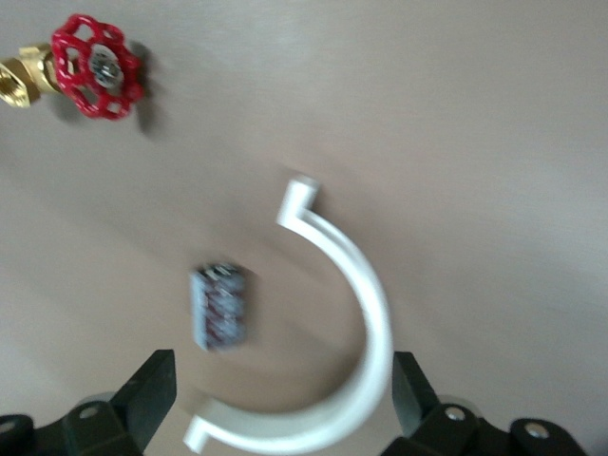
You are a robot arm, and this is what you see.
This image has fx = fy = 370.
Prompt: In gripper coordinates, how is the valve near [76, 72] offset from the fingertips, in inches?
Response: left by 3.9 inches, then up by 5.4 inches, then forward by 0.9 inches

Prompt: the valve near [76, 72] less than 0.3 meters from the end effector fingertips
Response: yes

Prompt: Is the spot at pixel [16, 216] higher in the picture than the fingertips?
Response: yes

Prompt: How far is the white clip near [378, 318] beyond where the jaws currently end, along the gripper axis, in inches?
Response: 1.4 inches

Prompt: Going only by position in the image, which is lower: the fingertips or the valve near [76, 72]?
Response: the fingertips

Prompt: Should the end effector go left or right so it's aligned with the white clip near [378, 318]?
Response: right

